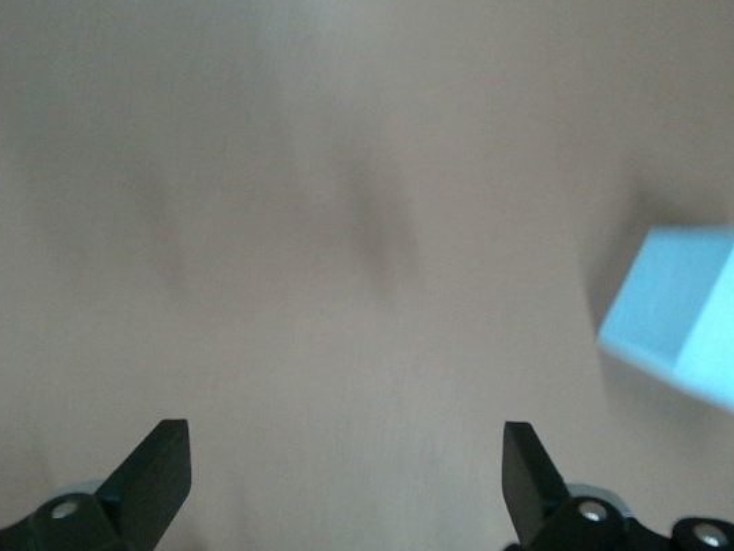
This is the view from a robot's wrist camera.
Question: lateral offset of the blue cube from the gripper fingers? Reply in plain English.
Answer: To line the gripper up with the blue cube, it needs to move 6 inches to the right.

Question: Say whether I should move up or down, in my camera's view, to point at the blue cube. Reply in plain English.
Answer: In the wrist camera frame, the gripper points at the blue cube by going up.

Question: I need the approach-axis distance from the fingertips to the blue cube. Reply in plain English.
Answer: Counting only the direction the gripper points, the blue cube is ahead of the jaw tips by 2 inches.

